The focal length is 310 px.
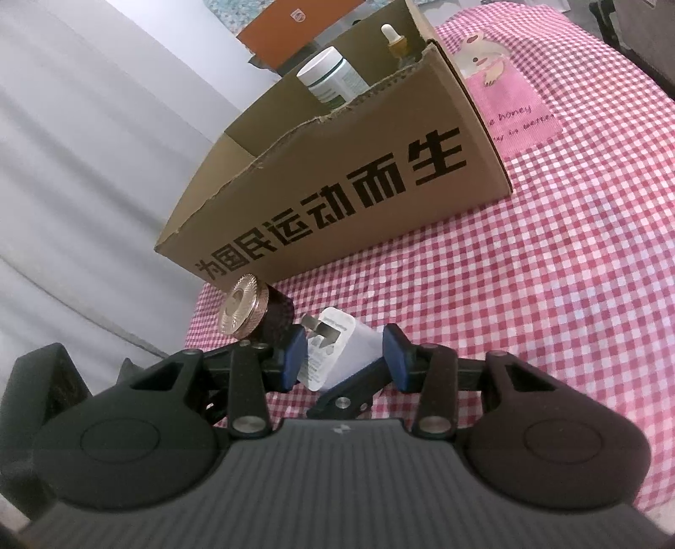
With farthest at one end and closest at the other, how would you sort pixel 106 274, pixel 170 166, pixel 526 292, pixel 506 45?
pixel 170 166 > pixel 106 274 > pixel 506 45 > pixel 526 292

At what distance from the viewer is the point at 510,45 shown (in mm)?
274

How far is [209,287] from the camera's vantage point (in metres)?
0.460

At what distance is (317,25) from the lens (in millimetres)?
840

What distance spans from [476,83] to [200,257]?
0.343 m

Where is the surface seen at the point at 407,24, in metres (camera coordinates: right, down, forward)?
(0.068, -0.276, 0.278)

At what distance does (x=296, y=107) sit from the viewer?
391mm

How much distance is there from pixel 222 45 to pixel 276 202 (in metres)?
1.743

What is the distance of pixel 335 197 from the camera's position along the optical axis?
0.219 metres

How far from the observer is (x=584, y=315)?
0.141 metres

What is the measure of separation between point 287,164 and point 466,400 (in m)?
0.175

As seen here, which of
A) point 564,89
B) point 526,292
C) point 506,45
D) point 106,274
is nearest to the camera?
point 526,292

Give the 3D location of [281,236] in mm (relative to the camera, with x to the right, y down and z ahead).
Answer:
(-54, -28, 263)

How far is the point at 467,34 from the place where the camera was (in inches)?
13.49

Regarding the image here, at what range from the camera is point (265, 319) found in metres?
0.263

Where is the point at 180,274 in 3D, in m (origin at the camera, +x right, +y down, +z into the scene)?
(-0.738, 0.016, 1.293)

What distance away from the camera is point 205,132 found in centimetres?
146.3

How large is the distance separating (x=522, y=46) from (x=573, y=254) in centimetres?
27.5

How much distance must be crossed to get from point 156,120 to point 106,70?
1.411 feet

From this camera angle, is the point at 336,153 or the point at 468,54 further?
the point at 468,54

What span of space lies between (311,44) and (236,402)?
1.189 meters

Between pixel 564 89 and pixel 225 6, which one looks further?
pixel 225 6

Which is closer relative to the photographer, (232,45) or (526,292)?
(526,292)
